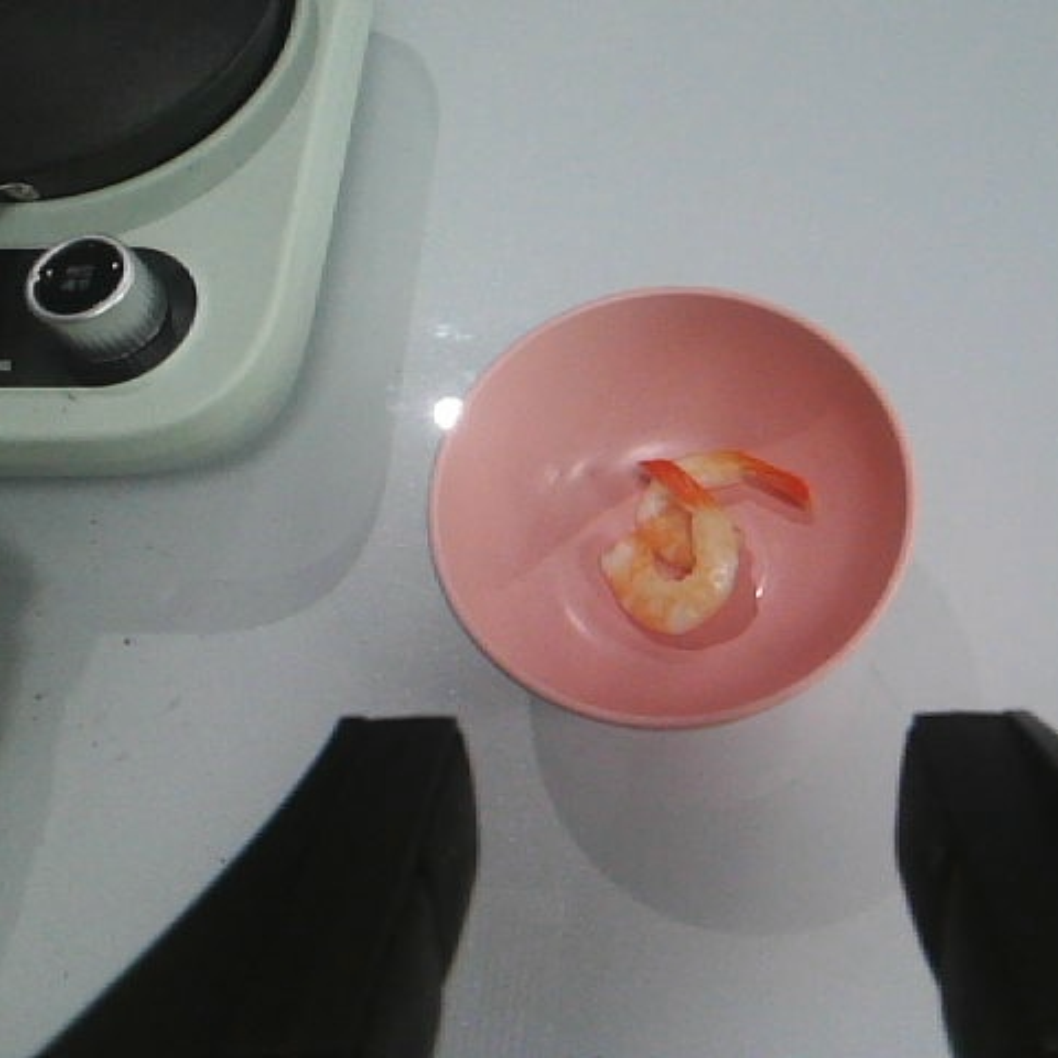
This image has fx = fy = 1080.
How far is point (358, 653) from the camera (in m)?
0.349
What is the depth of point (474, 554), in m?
0.309
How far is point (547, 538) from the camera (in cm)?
34.1
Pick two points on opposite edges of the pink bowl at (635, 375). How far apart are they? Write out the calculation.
Real size: about 13.3 cm
Edges: (430, 508), (913, 508)
Size in the image = 913 - 430 = 483 px
